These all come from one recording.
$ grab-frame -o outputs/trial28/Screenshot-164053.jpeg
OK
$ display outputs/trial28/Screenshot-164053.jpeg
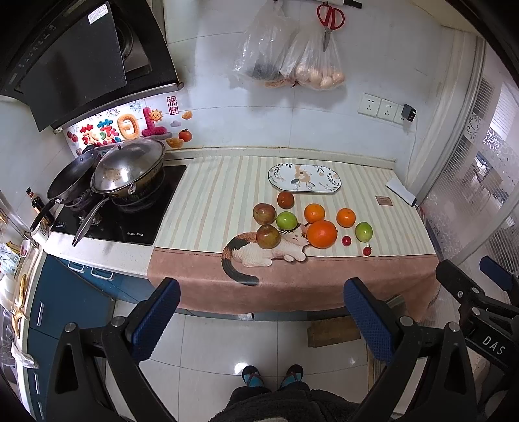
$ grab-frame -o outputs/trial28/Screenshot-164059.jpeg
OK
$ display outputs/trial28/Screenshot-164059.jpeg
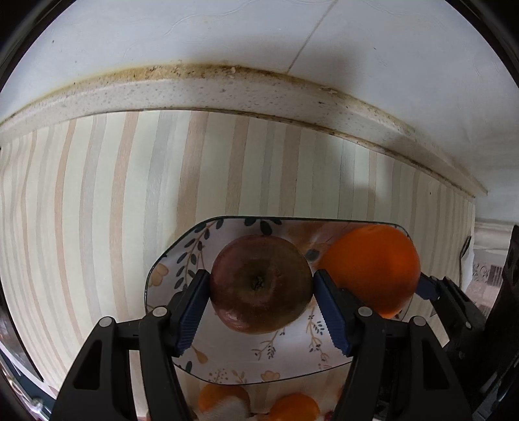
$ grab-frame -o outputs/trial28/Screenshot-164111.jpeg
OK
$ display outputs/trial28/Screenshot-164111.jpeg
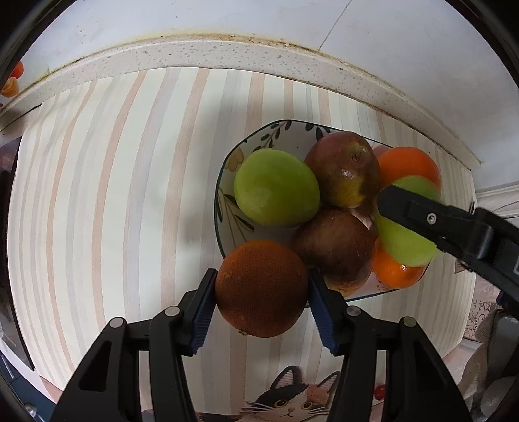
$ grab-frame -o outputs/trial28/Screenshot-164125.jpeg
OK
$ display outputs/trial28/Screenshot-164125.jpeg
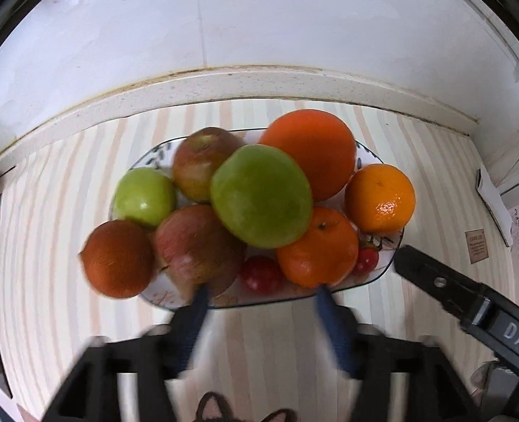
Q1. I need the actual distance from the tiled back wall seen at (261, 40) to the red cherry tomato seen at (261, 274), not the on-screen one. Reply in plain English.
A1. 0.241 meters

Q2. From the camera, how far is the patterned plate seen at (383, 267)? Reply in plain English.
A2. Estimated at 0.164 meters.

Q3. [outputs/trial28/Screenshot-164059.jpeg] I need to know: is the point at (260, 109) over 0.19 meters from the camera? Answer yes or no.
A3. No.

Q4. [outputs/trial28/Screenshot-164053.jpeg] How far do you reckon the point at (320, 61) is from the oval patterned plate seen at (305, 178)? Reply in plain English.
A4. Roughly 0.437 meters.

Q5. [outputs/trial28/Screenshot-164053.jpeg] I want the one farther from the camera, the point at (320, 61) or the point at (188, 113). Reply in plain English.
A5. The point at (188, 113) is more distant.

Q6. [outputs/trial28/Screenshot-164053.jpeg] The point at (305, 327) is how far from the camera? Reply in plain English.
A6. 1.078 meters from the camera.

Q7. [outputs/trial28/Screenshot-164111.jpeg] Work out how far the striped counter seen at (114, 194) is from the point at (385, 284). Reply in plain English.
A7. Around 0.271 meters.

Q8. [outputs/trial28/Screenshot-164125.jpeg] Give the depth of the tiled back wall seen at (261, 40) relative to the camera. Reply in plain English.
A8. 0.192 meters from the camera.

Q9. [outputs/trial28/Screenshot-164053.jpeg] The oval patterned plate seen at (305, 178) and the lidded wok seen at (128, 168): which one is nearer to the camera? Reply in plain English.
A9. Looks like the lidded wok.

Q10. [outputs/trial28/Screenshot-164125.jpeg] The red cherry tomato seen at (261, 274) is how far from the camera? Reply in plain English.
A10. The camera is 0.148 meters from the red cherry tomato seen at (261, 274).

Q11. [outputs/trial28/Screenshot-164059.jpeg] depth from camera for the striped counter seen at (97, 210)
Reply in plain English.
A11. It's about 0.130 meters away.

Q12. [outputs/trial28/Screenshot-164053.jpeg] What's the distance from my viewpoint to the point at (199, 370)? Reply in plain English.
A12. Maybe 0.899 meters.

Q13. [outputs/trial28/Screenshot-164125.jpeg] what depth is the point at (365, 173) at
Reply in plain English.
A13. The point at (365, 173) sits about 0.164 meters away.

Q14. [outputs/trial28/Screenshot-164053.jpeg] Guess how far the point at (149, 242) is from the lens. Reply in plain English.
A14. It's about 0.555 meters away.

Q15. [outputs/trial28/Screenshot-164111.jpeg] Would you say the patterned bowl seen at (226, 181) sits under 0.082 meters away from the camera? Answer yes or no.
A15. No.

